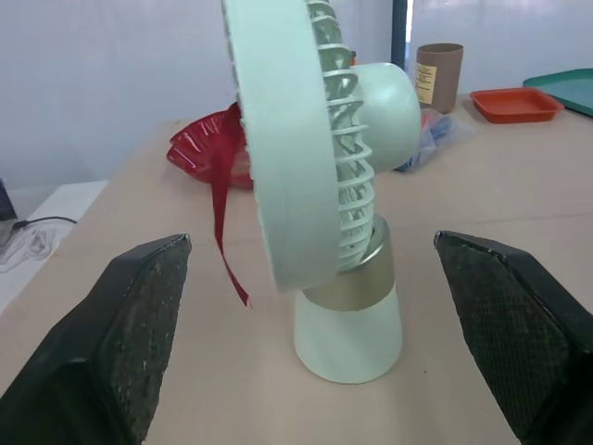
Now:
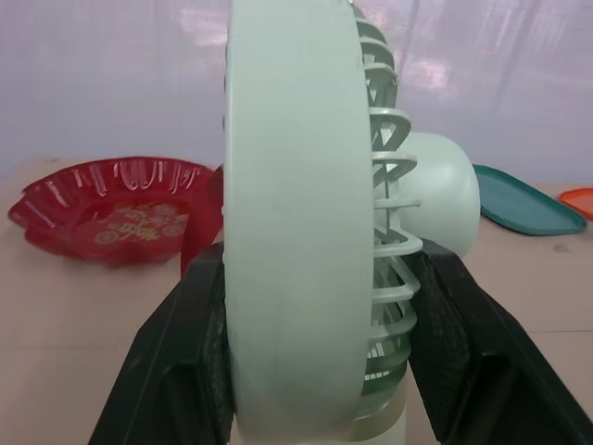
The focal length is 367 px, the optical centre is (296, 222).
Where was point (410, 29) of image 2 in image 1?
out of view
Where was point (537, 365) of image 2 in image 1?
on the gripper
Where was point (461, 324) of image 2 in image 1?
on the gripper
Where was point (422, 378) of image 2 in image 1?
on the gripper
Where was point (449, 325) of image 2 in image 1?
on the gripper
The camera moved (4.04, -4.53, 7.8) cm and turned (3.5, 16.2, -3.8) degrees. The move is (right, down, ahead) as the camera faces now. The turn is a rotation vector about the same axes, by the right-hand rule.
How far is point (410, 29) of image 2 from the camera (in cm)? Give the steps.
Match in image 1: out of view, so can't triangulate
Depth by eye ≈ 67.0 cm
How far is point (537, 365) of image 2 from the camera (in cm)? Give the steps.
Match in image 1: it moves with the camera, so can't triangulate
Depth by eye ≈ 6.1 cm
